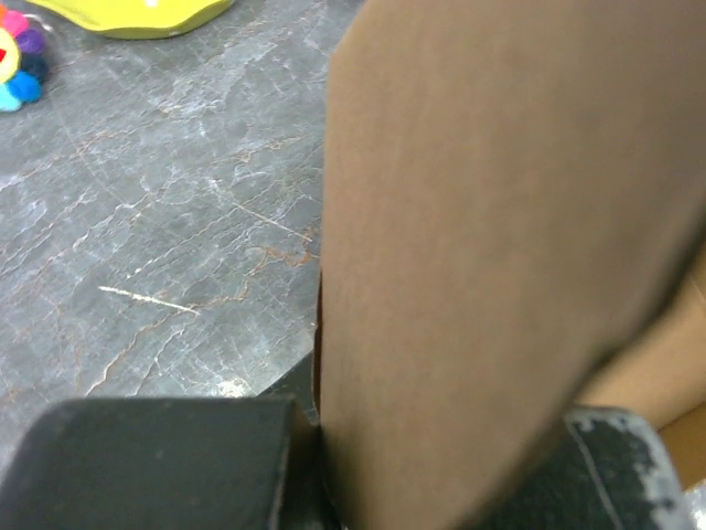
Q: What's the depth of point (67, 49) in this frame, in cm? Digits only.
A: 30.6
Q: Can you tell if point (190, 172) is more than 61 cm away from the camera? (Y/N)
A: N
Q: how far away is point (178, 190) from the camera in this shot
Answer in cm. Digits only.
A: 29.7
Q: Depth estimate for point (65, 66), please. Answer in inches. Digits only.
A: 12.0
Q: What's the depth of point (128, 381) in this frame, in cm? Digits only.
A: 27.5
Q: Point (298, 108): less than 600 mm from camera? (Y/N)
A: Y
